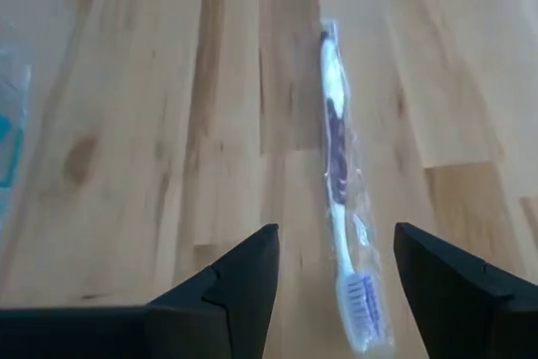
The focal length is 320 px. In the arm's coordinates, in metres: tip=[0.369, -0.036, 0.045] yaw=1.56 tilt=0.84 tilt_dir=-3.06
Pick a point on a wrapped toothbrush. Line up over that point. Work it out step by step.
Wrapped toothbrush: at (341, 219)
Spot straight below the gripper: (344, 267)
Gap right in the image ~ -0.001 m
Gap up in the image ~ 0.024 m
Image right, in the arm's axes = (cos(yaw), sin(yaw)) = (cos(1.56), sin(1.56)) = (0.011, 1.000)
Image up, in the arm's axes = (-sin(yaw), cos(yaw)) = (-1.000, 0.011)
Move = gap right * image right + gap up * image up = -0.001 * (0.011, 1.000) + 0.024 * (-1.000, 0.011) = (-0.024, -0.001) m
Target = tip + move = (0.369, -0.036) + (-0.024, -0.001) = (0.345, -0.037) m
Length of the move = sqrt((-0.024)**2 + (-0.001)**2) = 0.024 m
Lined up before moving (within 0.02 m)? 0.024 >= 0.02, so no
